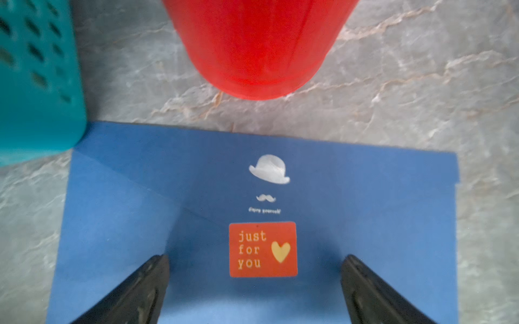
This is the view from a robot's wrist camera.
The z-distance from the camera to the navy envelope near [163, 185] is 10.0 cm.
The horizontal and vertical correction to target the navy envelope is 5.1 cm left and 3.2 cm up.
